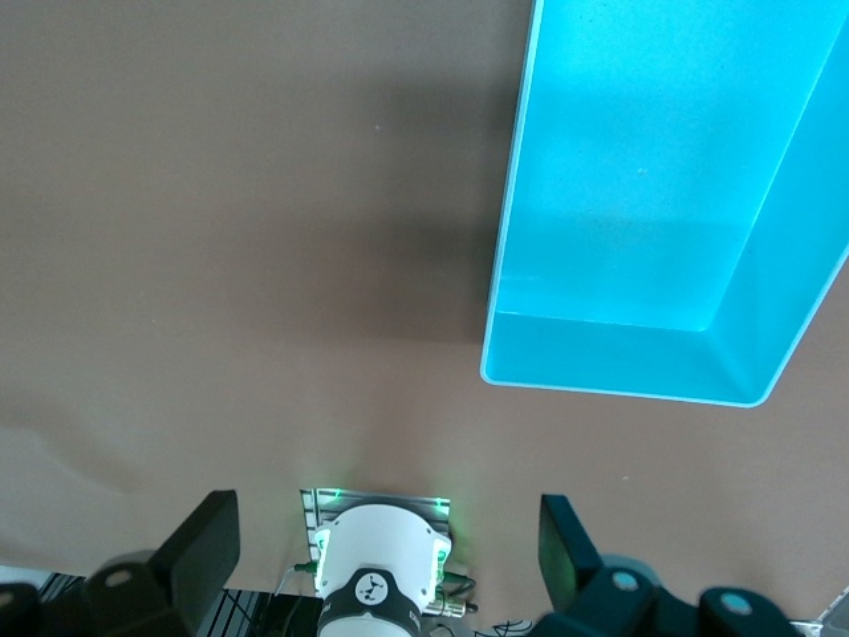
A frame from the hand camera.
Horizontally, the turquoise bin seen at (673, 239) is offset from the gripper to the right.
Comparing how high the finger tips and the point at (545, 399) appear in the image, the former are lower.
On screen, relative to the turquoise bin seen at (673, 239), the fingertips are lower.
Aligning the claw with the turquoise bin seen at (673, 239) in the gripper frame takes 23 centimeters to the right and 10 centimeters up.
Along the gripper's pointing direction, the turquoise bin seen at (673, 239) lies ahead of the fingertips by 30 centimeters.
